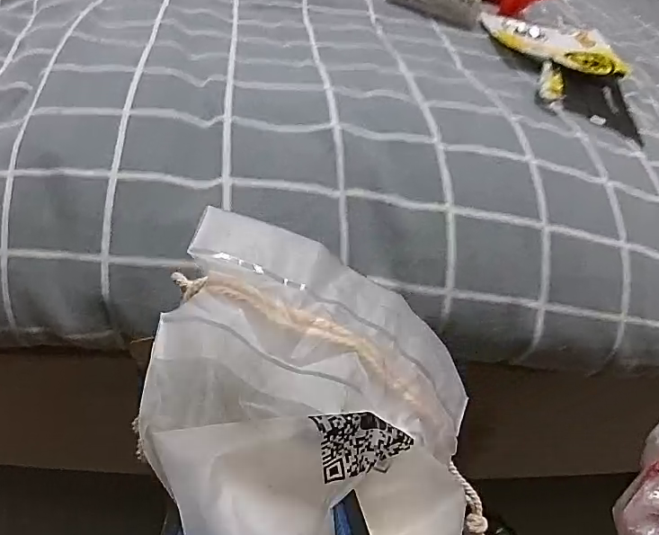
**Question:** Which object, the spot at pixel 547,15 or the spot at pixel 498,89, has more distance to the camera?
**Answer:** the spot at pixel 547,15

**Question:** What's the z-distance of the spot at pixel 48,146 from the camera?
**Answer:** approximately 220 millimetres

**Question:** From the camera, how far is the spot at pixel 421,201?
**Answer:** approximately 239 millimetres

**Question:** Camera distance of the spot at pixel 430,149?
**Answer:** approximately 253 millimetres

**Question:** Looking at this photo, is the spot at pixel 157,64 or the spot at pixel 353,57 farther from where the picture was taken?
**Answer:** the spot at pixel 353,57

